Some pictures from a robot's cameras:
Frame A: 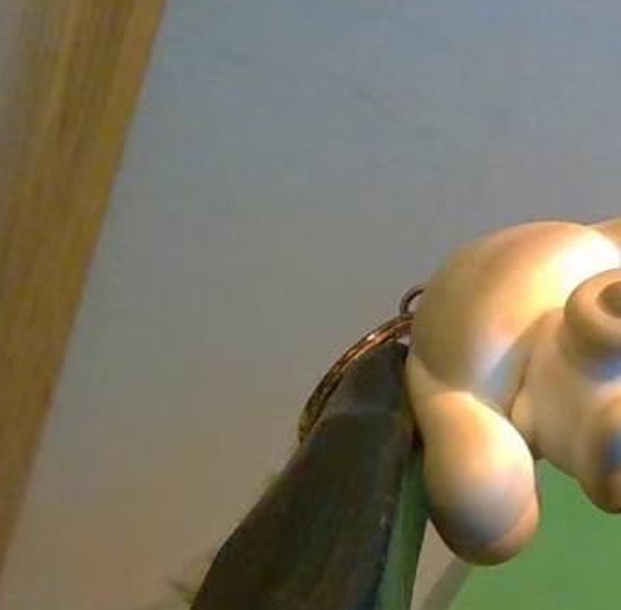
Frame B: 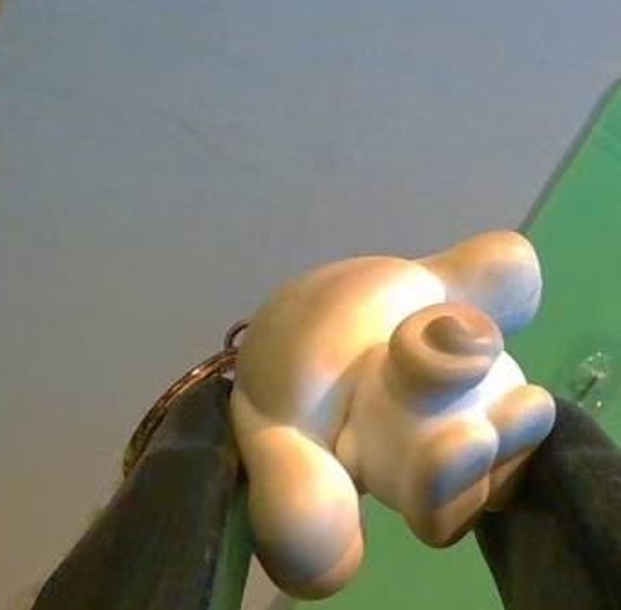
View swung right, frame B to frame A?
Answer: no
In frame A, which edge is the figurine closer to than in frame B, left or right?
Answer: right
